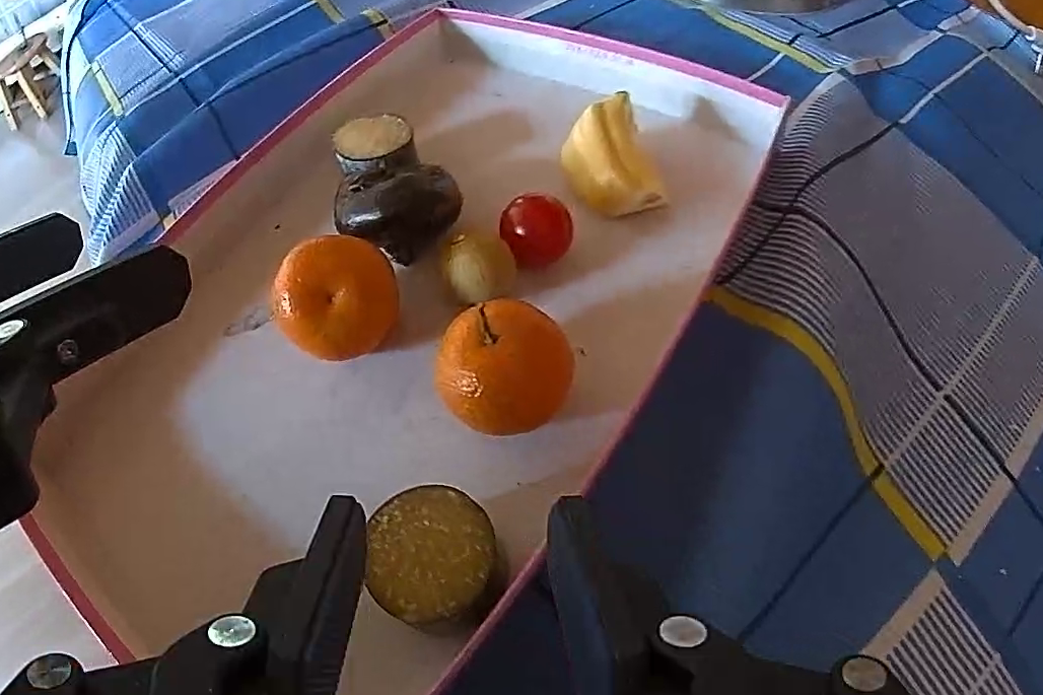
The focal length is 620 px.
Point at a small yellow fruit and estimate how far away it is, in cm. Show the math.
Pixel: (477, 263)
Edges: (444, 277), (511, 253)
Size in pixels = √((511 − 444)² + (277 − 253)²) = 71 px
Actual size ≈ 2.3 cm
Distance = focal length × actual size ÷ size in pixels = 620 × 2.3 ÷ 71 = 20.1 cm
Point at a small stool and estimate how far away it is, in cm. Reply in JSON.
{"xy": [31, 61], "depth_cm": 147.6}
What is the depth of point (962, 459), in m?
0.159
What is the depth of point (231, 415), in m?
0.213
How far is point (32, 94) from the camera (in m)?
1.516
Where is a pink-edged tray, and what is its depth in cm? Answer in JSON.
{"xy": [190, 464], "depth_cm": 20.6}
